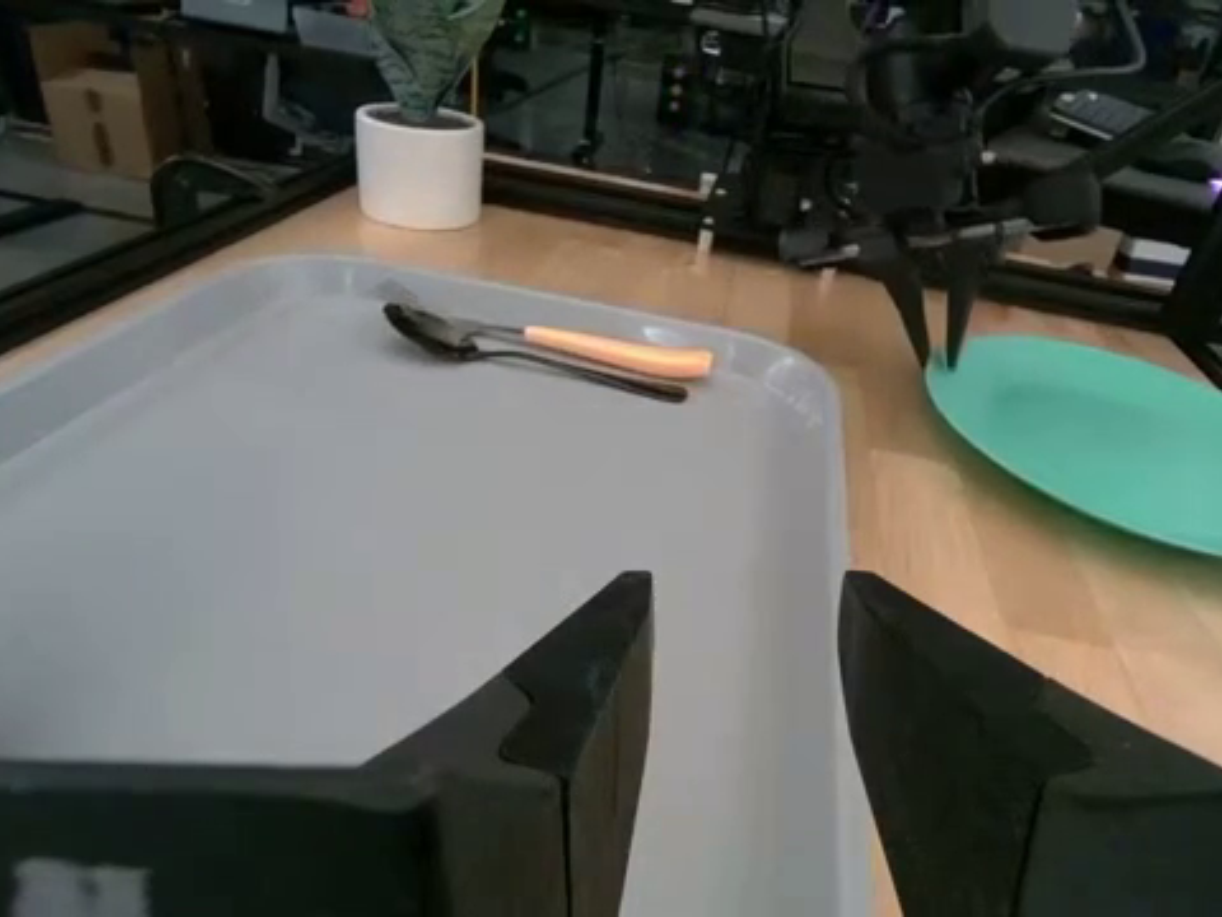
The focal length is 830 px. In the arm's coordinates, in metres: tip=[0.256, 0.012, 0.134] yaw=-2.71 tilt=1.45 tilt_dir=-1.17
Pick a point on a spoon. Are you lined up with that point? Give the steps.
Spoon: at (426, 329)
Where the gripper would land if lowered straight down: below the image
Offset right in the image ≈ -0.131 m
Offset up in the image ≈ 0.358 m
Image right, in the arm's axes = (cos(yaw), sin(yaw)) = (cos(-2.71), sin(-2.71)) = (-0.908, -0.418)
Image up, in the arm's axes = (-sin(yaw), cos(yaw)) = (0.418, -0.908)
Move = offset right × image right + offset up × image up = -0.131 × (-0.908, -0.418) + 0.358 × (0.418, -0.908) = (0.269, -0.270) m
Target = tip + move = (0.256, 0.012) + (0.269, -0.270) = (0.525, -0.258) m
Length of the move = √(0.269² + (-0.270)²) = 0.381 m
Lined up (within 0.02 m)? 0.381 ≥ 0.02, so no
